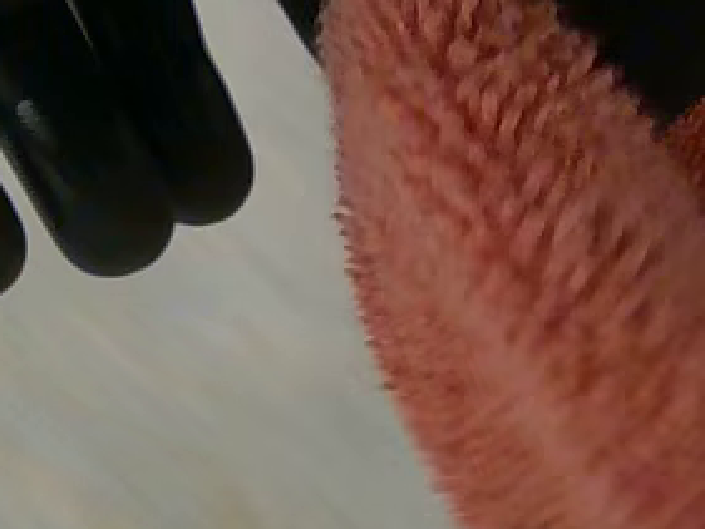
Give me the range from the camera to point <307, 199>.
1) 55.8 cm 2) 507.1 cm 3) 243.0 cm 4) 116.5 cm
Answer: 1
Quick one: depth of point <181, 427>?
1) 24.8 cm 2) 53.0 cm
Answer: 2
What distance is point <204, 274> from the camera at?
1) 54.6 cm 2) 29.3 cm 3) 101.8 cm 4) 15.7 cm
Answer: 1
